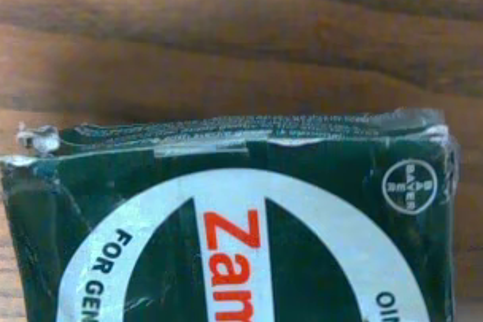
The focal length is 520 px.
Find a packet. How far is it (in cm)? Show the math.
Pixel: (234, 240)
Opposite edges: (24, 290), (452, 284)
Apparent size = √((452 − 24)² + (290 − 284)²) = 428 px
Actual size ≈ 5.8 cm
Distance = focal length × actual size ÷ apparent size = 520 × 5.8 ÷ 428 = 7.0 cm
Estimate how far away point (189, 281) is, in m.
0.069
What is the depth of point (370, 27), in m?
0.086
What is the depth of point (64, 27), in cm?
8.8
